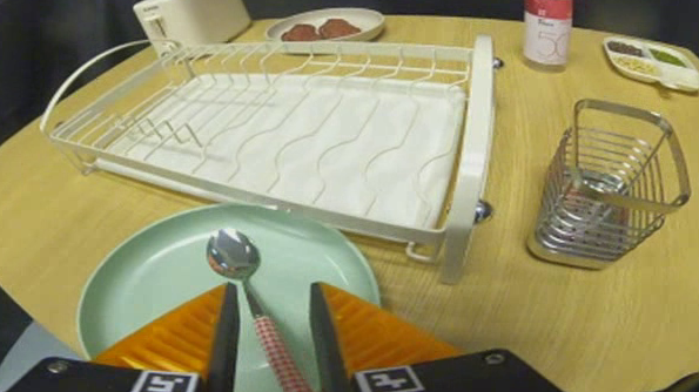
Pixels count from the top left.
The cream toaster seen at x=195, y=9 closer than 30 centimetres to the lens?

No

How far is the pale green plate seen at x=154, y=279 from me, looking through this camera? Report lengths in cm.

Roughly 25.6 centimetres from the viewpoint.

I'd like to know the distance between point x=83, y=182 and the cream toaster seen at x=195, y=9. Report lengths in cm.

Straight line: 38.5 centimetres.

